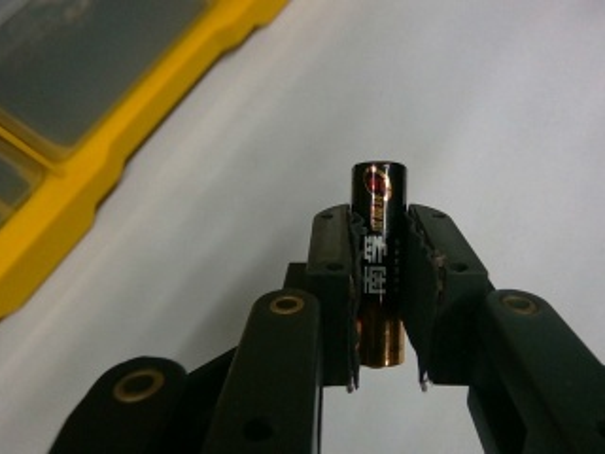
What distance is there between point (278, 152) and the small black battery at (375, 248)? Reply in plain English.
About 5.2in.
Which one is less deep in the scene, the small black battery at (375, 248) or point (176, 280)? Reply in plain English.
The small black battery at (375, 248).
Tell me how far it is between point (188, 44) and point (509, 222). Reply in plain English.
Best guess: 7.0in.
